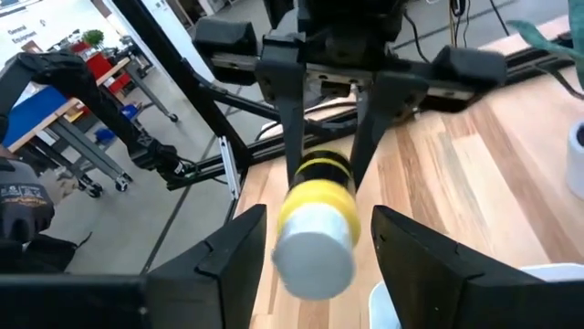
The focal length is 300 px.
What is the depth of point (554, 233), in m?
0.34
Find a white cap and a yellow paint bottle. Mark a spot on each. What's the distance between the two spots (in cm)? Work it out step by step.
White cap: pixel (313, 260), depth ≈ 9.1 cm
Yellow paint bottle: pixel (319, 225), depth ≈ 9.0 cm
Offset in the image plane ≈ 1.1 cm
Depth offset = 9.1 - 9.0 = 0.1 cm
Straight-line distance = sqrt(offset in the image plane^2 + depth offset^2) = sqrt(1.1^2 + 0.1^2) = 1.1 cm
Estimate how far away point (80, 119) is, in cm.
347.5
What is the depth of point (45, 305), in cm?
3.5
